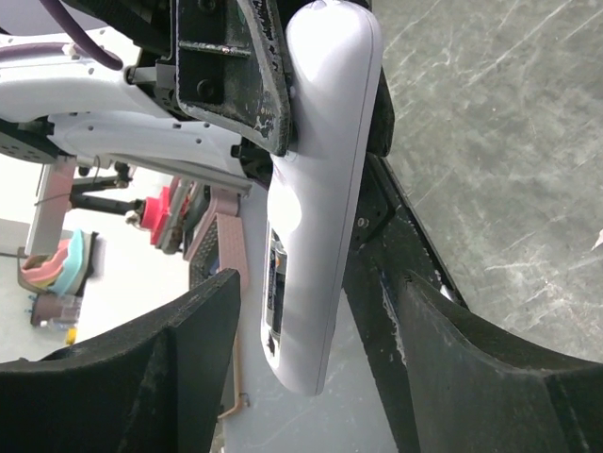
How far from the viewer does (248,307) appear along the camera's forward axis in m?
0.712

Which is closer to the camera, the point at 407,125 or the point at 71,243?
the point at 407,125

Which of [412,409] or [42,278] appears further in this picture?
[42,278]

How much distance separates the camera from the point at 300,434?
0.490 metres

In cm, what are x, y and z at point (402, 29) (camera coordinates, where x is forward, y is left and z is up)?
(48.9, -12.4, 24.1)

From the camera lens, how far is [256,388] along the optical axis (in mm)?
616

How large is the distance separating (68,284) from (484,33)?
10.348 ft

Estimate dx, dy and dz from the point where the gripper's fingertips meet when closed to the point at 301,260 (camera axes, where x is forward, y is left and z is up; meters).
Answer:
(-0.019, 0.006, 0.007)

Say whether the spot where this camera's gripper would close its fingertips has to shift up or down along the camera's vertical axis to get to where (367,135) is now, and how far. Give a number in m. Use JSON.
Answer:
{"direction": "up", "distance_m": 0.043}

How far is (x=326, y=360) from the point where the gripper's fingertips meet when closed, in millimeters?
33

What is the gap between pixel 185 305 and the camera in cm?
10.6

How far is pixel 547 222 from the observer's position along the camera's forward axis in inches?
10.99

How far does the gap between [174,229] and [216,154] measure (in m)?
1.135

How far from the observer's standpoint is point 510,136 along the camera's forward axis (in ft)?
1.058

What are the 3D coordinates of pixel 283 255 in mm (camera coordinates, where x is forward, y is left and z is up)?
(136, 6, -9)

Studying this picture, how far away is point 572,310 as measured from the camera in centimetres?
25.2

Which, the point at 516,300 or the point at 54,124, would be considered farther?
the point at 54,124

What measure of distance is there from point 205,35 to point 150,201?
1380 millimetres

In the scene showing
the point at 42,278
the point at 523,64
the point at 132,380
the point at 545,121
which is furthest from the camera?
the point at 42,278

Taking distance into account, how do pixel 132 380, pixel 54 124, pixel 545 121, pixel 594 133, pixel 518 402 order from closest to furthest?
pixel 518 402 < pixel 132 380 < pixel 594 133 < pixel 545 121 < pixel 54 124

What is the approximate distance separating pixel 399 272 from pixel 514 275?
12.3 centimetres

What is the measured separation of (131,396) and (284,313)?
7.8 cm

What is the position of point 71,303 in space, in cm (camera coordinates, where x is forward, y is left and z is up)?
(295.4, 159.5, -53.4)

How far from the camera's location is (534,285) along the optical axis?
0.278 meters

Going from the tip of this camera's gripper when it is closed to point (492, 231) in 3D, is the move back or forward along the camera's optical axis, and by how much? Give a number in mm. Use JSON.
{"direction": "forward", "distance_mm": 169}

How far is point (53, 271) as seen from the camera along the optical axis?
289.9 cm

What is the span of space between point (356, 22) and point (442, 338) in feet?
0.248
